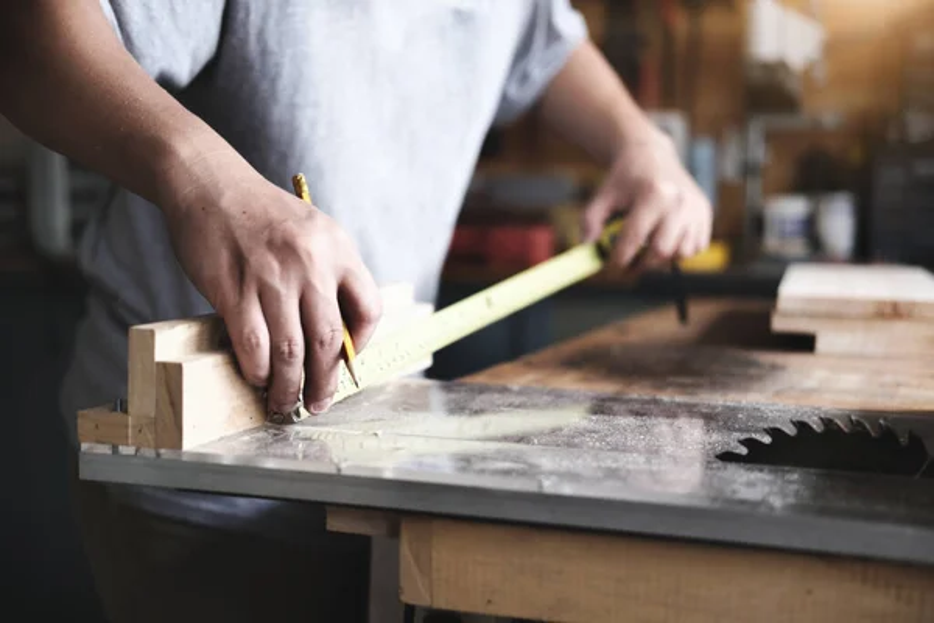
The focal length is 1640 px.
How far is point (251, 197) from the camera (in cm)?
106.6
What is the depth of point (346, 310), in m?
1.081
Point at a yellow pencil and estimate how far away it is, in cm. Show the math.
Position in the image: (347, 338)
Opposite edges: (298, 175), (358, 387)
Size in pixels = √((358 - 298)² + (387 - 175)²) = 220 px
Actual size ≈ 15.2 cm
Distance from the camera = focal length × actual size / size in pixels = 1640 × 15.2 / 220 = 113.3 cm
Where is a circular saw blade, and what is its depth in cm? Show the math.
Position in the image: (838, 449)
Opposite edges: (716, 455), (928, 452)
Size in pixels = √((928 - 716)² + (455 - 452)²) = 212 px
Actual size ≈ 14.3 cm
Distance from the camera = focal length × actual size / size in pixels = 1640 × 14.3 / 212 = 110.6 cm
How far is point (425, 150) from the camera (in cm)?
151.9
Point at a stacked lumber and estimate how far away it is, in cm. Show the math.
Position in the image: (203, 380)
Opposite edges: (78, 424), (433, 306)
Size in pixels = √((433 - 78)² + (424 - 306)²) = 374 px
Actual size ≈ 24.3 cm
Distance from the camera = focal length × actual size / size in pixels = 1640 × 24.3 / 374 = 106.6 cm
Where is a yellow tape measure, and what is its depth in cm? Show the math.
Position in the image: (475, 312)
Opposite edges: (335, 396), (621, 228)
Size in pixels = √((621 - 335)² + (396 - 228)²) = 332 px
Actual size ≈ 27.4 cm
Distance from the camera = focal length × actual size / size in pixels = 1640 × 27.4 / 332 = 135.3 cm
